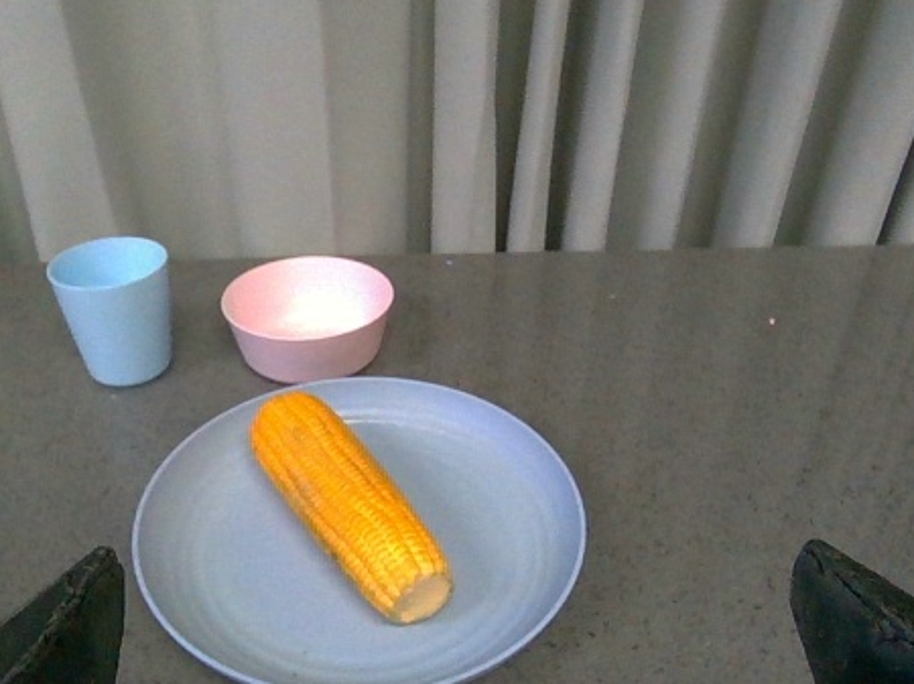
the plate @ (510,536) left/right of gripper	Right.
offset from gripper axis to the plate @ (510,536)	Right by 5 centimeters / down by 21 centimeters.
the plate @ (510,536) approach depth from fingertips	25 centimeters.
